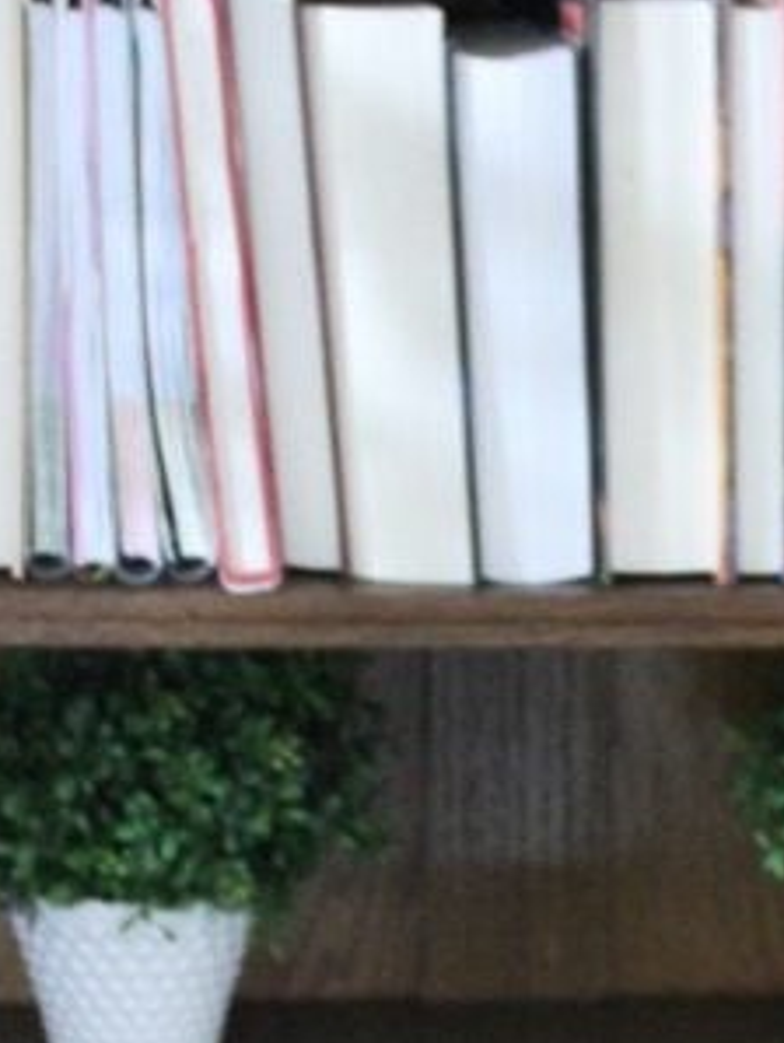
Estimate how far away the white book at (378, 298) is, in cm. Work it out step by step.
Endpoints: (374, 6), (403, 587)
Physical size ≈ 24.5 cm
Apparent size = √((403 - 374)² + (587 - 6)²) = 582 px
Focal length ≈ 4190 px
Depth = focal length × physical size / apparent size = 4190 × 24.5 / 582 = 176.4 cm
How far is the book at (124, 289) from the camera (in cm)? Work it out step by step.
Endpoints: (106, 2), (146, 579)
Physical size ≈ 24.2 cm
Apparent size = √((146 - 106)² + (579 - 2)²) = 578 px
Depth = focal length × physical size / apparent size = 4190 × 24.2 / 578 = 175.4 cm
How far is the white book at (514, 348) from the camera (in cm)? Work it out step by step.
Endpoints: (514, 37), (538, 590)
Physical size ≈ 23.4 cm
Apparent size = √((538 - 514)² + (590 - 37)²) = 554 px
Depth = focal length × physical size / apparent size = 4190 × 23.4 / 554 = 177.0 cm
